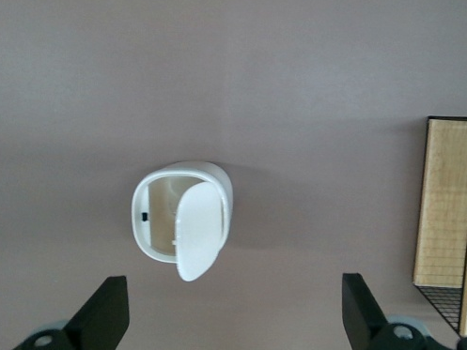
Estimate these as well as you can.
Would the lid remain out ahead of the end effector after it moves 13 centimeters forward? Return a boolean.
true
What lateral offset do the fingertips have to make up to be aligned with the lid? Tell me briefly.
For the lid: 7.4 centimeters left.
